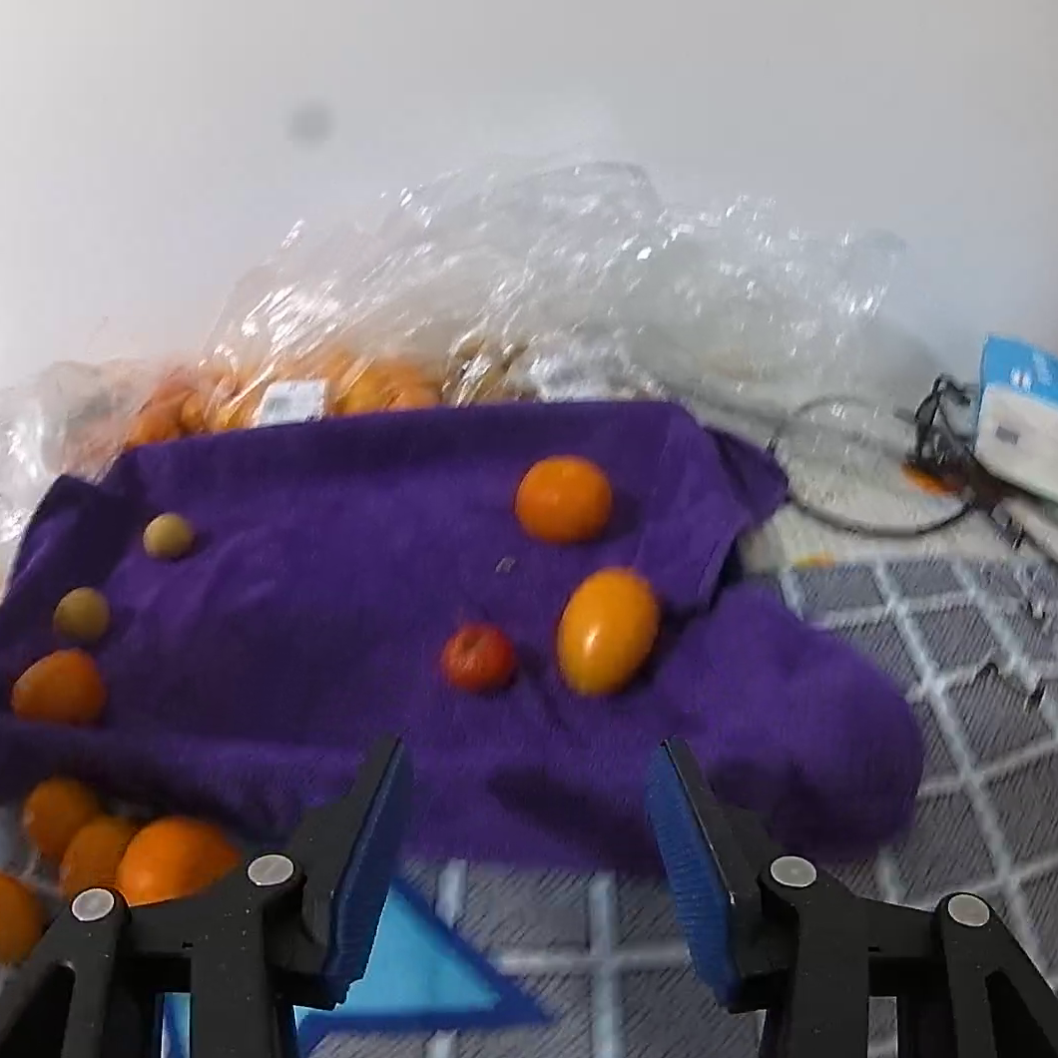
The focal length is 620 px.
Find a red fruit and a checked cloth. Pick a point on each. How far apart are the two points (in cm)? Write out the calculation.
Red fruit: pixel (479, 657), depth: about 19.6 cm
Checked cloth: pixel (1015, 717), depth: about 16.6 cm
Gap in the image plane: about 19.1 cm
Depth gap = 19.6 - 16.6 = 3.0 cm
Distance = sqrt(gap in the image plane^2 + depth gap^2) = sqrt(19.1^2 + 3.0^2) = 19.3 cm
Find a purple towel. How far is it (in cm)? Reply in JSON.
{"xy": [336, 617], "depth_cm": 24.0}
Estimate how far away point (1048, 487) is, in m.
0.267
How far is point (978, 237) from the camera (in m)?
0.312
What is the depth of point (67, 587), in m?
0.251
